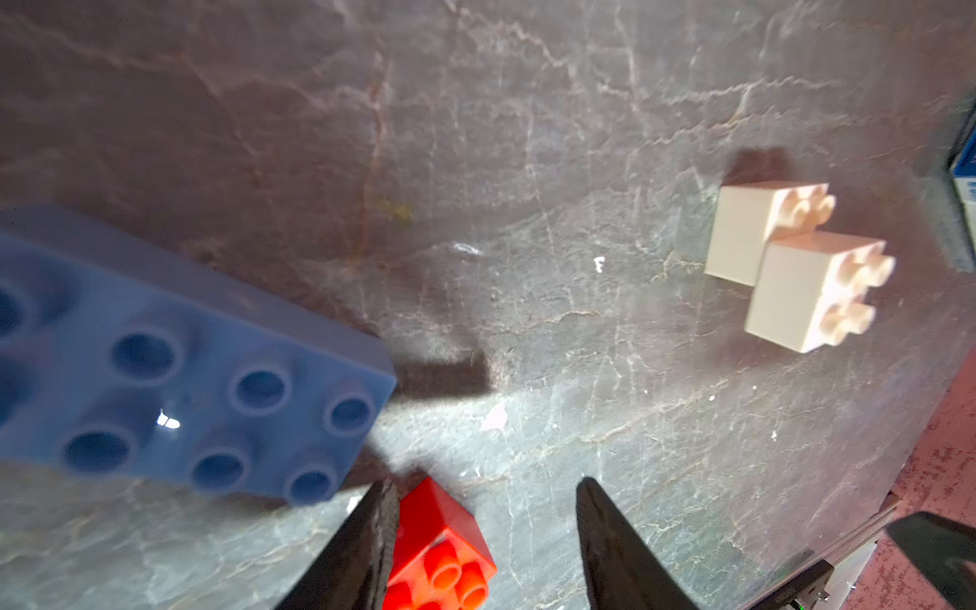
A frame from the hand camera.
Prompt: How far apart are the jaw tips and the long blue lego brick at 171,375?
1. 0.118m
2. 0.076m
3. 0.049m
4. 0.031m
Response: 2

